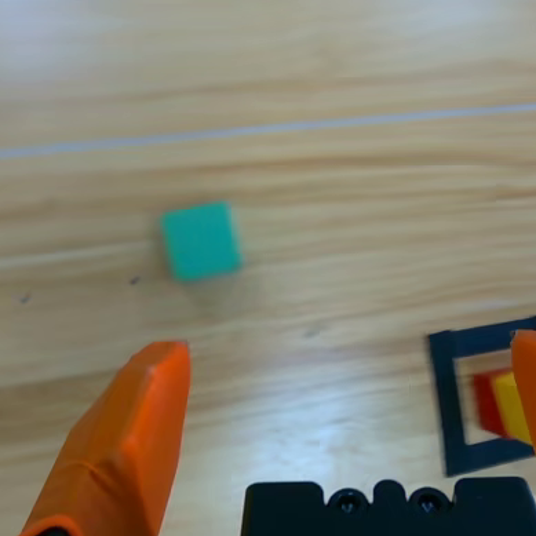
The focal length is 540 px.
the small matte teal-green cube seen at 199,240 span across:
4.3 centimetres
